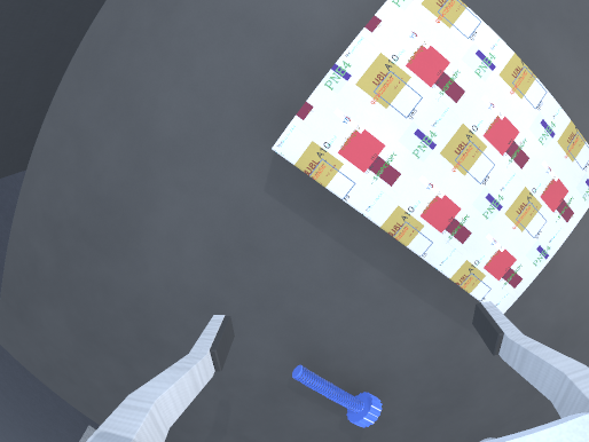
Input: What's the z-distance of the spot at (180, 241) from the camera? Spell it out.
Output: nine inches
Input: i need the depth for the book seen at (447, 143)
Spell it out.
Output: seven inches
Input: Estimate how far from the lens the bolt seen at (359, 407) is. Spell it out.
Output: nine inches
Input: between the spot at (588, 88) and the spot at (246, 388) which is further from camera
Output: the spot at (246, 388)
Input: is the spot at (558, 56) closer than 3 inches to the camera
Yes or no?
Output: no
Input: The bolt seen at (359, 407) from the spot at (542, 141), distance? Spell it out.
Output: nine inches
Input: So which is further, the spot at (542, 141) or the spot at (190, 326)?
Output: the spot at (190, 326)
